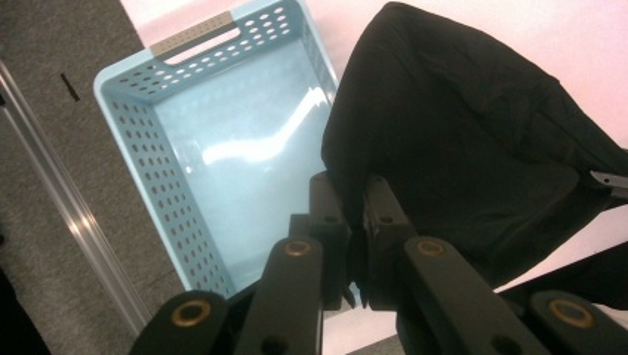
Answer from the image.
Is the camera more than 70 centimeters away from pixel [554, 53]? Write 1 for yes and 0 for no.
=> 0
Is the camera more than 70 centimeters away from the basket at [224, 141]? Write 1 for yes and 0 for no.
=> 0
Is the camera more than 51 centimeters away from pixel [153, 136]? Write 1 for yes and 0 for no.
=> 0
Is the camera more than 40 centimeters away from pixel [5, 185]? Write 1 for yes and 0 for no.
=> 1
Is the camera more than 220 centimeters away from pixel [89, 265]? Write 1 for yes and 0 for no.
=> 0
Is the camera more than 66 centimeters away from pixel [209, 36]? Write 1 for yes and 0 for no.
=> 0
